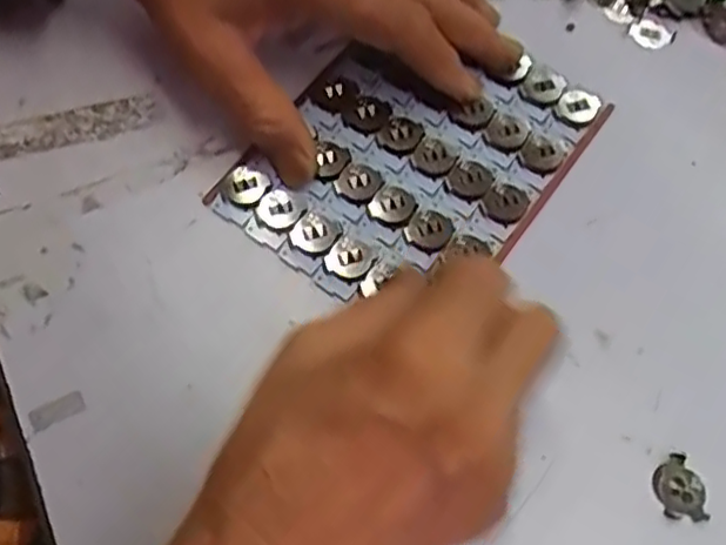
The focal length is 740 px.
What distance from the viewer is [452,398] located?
0.192 meters

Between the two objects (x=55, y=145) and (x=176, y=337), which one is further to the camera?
(x=55, y=145)

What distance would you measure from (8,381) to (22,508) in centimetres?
4.7

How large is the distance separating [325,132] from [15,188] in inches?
5.24

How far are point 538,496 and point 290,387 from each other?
11.8 cm

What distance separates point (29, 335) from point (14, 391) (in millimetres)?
22

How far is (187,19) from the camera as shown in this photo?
0.897 feet

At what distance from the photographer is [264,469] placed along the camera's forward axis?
0.203 metres

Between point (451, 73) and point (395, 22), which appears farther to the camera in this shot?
point (451, 73)

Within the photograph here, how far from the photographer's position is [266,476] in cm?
20.2

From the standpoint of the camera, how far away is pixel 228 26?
0.908ft

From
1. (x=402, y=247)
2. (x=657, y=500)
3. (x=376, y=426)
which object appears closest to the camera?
(x=376, y=426)

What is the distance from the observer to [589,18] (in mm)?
353

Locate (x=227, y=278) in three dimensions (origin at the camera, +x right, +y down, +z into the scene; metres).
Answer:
(-0.055, 0.003, 0.297)

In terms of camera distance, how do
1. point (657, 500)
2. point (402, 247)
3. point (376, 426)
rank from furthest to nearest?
point (402, 247), point (657, 500), point (376, 426)

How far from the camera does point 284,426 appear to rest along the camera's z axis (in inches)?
8.12

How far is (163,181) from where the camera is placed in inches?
12.42

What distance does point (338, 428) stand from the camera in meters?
0.202

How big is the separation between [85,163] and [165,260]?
0.059 m

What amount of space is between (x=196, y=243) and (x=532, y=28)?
20.9 cm

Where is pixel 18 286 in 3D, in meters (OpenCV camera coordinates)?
(-0.137, 0.005, 0.293)

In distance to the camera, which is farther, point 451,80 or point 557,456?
point 451,80

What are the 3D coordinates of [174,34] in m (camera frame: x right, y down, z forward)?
(-0.071, -0.090, 0.279)
